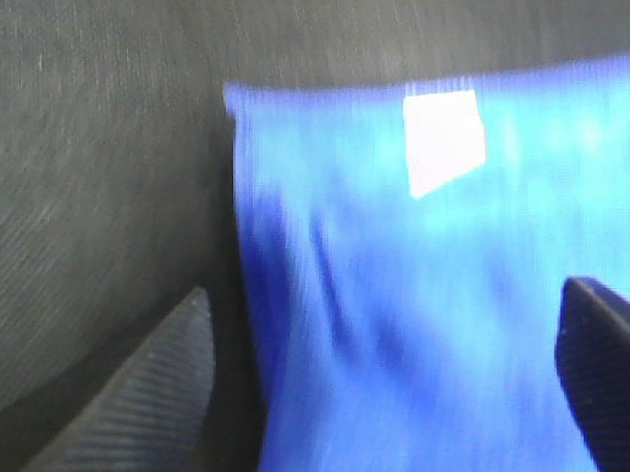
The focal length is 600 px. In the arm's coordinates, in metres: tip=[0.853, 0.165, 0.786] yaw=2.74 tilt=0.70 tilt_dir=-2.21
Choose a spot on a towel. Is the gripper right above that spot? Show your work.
Towel: pixel (480, 305)
Going straight down, the gripper lands at: (337, 335)
Gap right in the picture ≈ 0.044 m
Gap up in the picture ≈ 0.010 m
Picture right, in the arm's axes = (cos(yaw), sin(yaw)) = (cos(2.74), sin(2.74)) = (-0.920, 0.391)
Picture up, in the arm's axes = (-sin(yaw), cos(yaw)) = (-0.391, -0.920)
Move = gap right · picture right + gap up · picture up = 0.044 · (-0.920, 0.391) + 0.010 · (-0.391, -0.920) = (-0.044, 0.008) m
Goal = tip + move = (0.853, 0.165) + (-0.044, 0.008) = (0.809, 0.173) m
Length of the move = √((-0.044)² + 0.008²) = 0.045 m
Lined up (within 0.02 m)? 0.045 ≥ 0.02, so no
